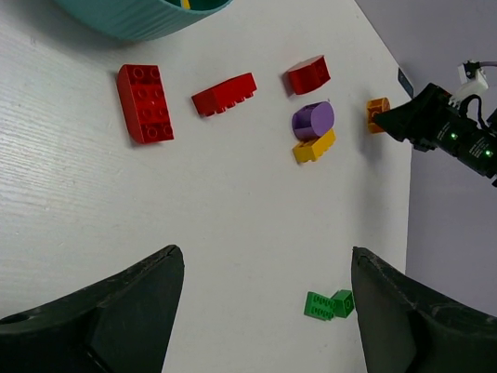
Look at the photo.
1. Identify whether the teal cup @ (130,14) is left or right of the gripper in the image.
left
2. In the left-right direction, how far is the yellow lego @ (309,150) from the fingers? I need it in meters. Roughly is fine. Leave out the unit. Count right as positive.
0.04
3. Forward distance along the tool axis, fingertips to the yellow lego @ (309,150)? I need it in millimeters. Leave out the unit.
288
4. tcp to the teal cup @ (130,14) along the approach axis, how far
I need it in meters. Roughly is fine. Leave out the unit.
0.17
